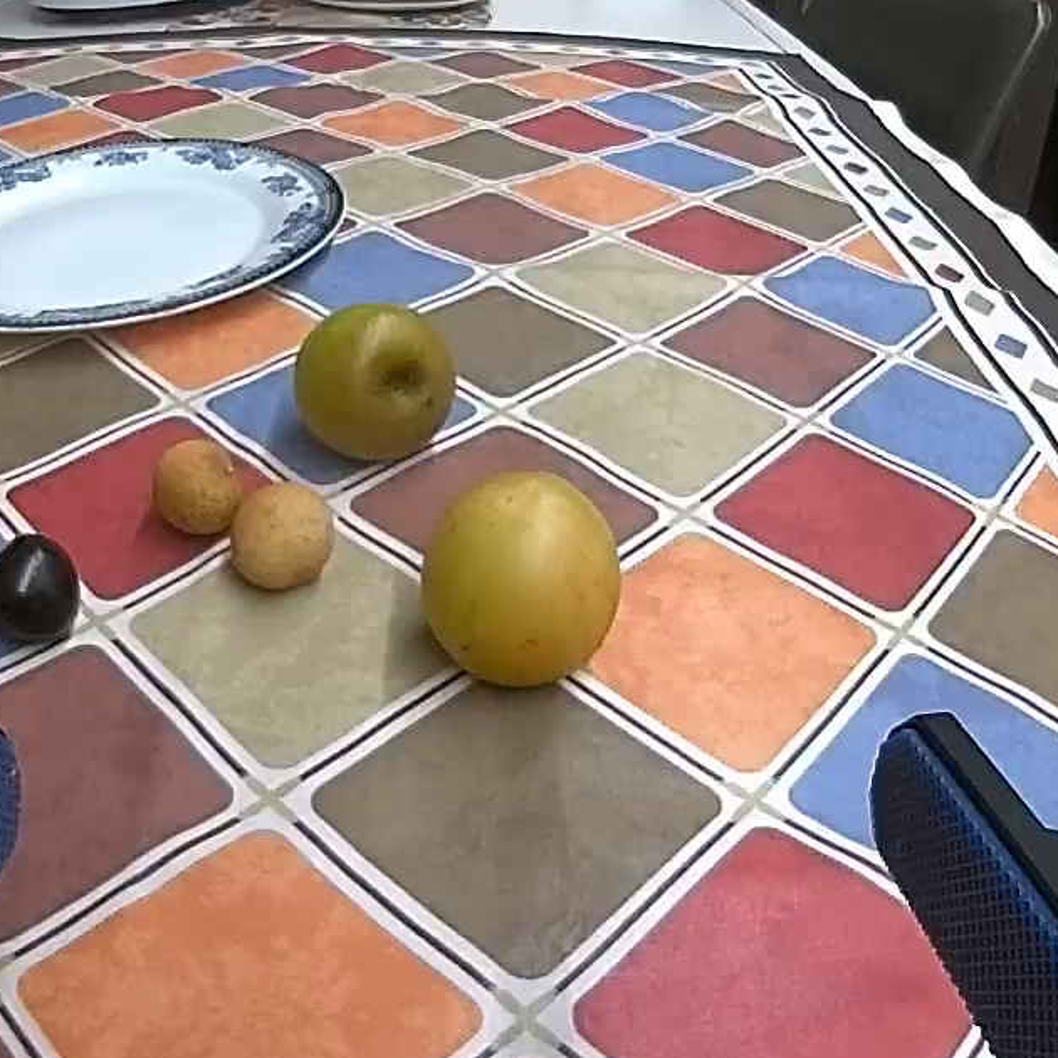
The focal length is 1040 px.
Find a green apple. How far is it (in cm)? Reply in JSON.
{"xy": [375, 378], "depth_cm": 29.7}
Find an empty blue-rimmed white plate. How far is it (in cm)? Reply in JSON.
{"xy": [115, 311], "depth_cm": 37.4}
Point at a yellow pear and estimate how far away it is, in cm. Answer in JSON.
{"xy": [521, 580], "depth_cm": 22.6}
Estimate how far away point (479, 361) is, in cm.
37.3
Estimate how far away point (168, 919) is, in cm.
18.6
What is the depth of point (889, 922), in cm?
18.6
